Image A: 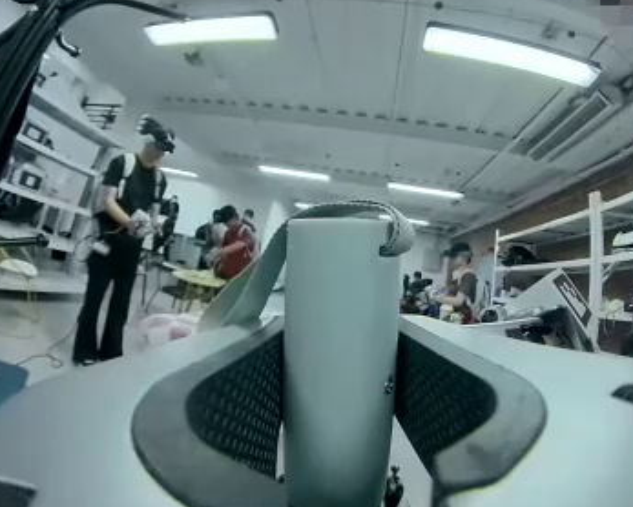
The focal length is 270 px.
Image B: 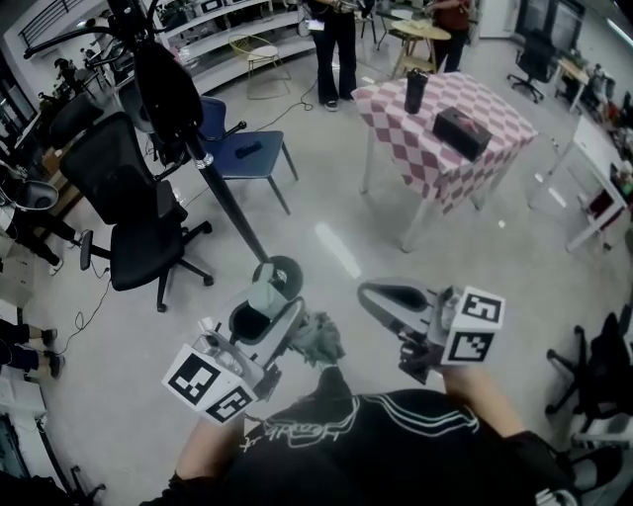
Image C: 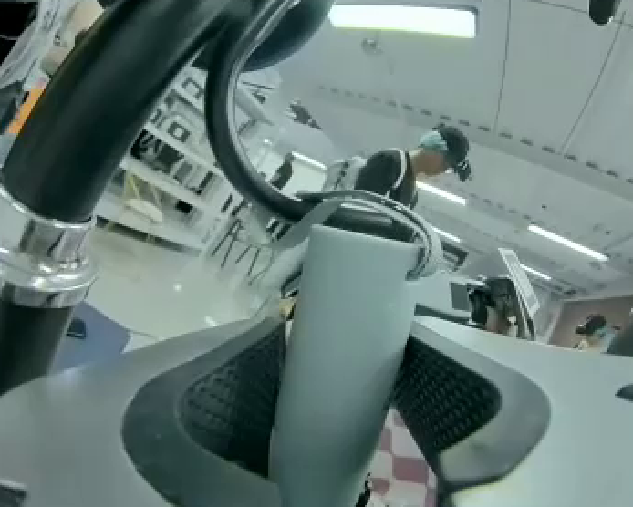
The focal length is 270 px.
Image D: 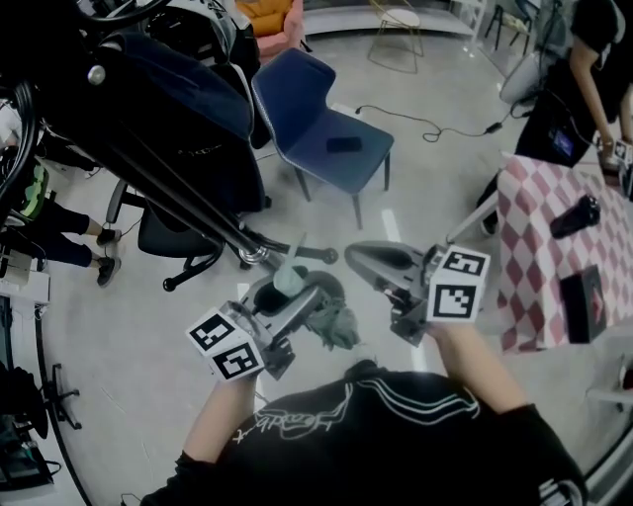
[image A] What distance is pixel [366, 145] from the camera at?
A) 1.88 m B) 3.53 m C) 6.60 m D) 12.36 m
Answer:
B
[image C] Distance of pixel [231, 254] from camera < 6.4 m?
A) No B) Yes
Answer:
B
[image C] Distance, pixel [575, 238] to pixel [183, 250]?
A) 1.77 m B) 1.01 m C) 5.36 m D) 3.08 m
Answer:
C
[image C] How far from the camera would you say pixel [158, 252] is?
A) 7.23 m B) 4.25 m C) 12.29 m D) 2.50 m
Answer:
D
